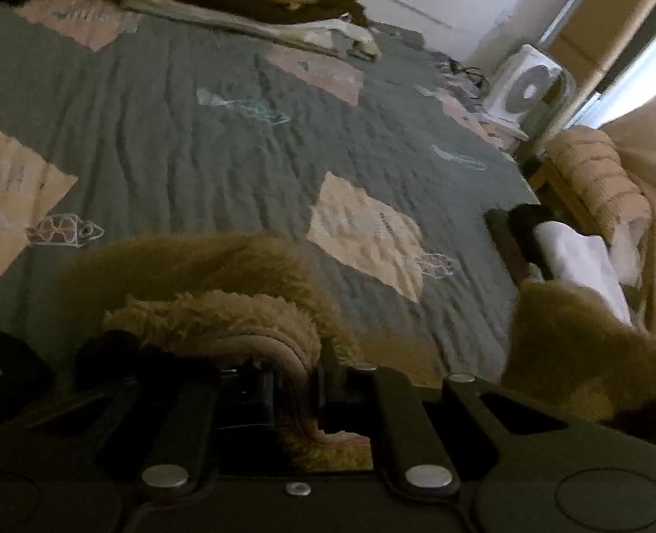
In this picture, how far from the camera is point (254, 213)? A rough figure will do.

23 inches

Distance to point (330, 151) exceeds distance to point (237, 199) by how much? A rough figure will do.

7 inches

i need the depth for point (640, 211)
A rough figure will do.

50 inches

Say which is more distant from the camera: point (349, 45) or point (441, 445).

Point (349, 45)

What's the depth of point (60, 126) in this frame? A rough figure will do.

20 inches

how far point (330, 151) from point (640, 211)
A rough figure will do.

47 inches

